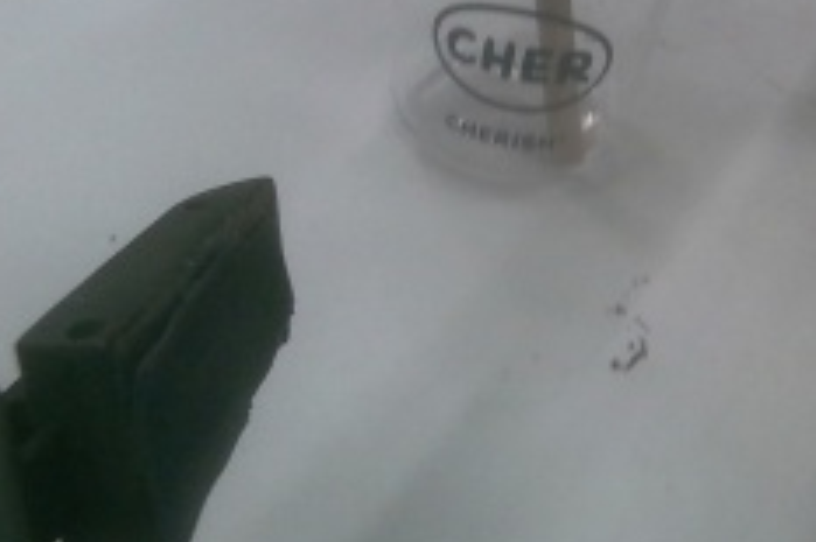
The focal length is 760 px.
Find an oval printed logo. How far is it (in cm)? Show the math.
Location: (523, 57)
Opposite edges: (439, 57), (611, 57)
Size in the image = 611 − 439 = 172 px
Real size ≈ 4.1 cm
Depth = focal length × real size ÷ size in the image = 760 × 4.1 ÷ 172 = 18.1 cm
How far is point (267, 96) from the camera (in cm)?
23.0
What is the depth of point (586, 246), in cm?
21.0
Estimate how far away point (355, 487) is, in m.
0.155
